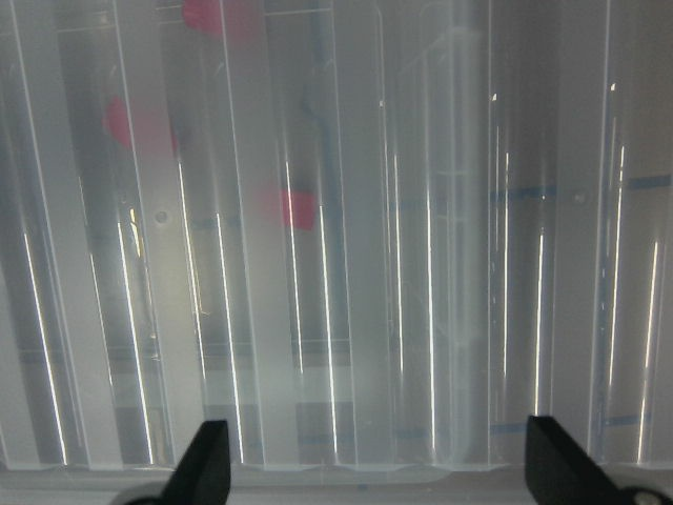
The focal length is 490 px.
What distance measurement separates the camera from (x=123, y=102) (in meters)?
0.292

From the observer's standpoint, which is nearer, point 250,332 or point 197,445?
point 197,445

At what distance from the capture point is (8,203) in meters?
0.308

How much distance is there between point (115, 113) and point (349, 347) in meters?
0.205

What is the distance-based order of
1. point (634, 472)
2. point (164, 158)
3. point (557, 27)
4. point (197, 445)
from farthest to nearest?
point (634, 472)
point (164, 158)
point (557, 27)
point (197, 445)

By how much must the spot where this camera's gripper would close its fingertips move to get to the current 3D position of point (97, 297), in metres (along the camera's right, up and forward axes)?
(-0.170, 0.029, 0.156)

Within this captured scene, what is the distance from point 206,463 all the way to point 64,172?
0.818 ft

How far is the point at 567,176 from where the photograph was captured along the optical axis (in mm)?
286

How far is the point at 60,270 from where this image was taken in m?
0.314

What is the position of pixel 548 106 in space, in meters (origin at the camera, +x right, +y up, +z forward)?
(0.118, 0.082, 0.279)

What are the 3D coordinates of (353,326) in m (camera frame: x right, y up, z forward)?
(0.007, -0.050, 0.313)

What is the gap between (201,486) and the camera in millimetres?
116

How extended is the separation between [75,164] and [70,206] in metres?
0.027

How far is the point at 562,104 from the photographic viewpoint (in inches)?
10.96

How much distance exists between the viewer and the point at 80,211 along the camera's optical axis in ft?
1.004

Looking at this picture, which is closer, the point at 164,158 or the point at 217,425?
the point at 217,425

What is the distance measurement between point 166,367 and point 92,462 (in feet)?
0.310

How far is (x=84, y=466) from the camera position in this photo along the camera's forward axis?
342 millimetres

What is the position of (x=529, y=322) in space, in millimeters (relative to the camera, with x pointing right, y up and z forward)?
(117, -46, 304)

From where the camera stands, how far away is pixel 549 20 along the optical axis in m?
0.270

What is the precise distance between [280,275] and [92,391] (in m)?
0.155

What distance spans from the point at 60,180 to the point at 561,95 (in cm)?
30.6

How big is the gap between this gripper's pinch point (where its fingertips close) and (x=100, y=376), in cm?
24.2

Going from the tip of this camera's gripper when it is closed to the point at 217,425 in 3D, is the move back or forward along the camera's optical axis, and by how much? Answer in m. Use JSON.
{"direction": "back", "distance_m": 0.020}

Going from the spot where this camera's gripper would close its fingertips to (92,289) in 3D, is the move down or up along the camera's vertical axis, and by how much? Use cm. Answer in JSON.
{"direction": "up", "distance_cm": 3.4}

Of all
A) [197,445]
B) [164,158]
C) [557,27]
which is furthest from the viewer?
[164,158]

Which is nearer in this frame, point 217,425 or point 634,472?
point 217,425
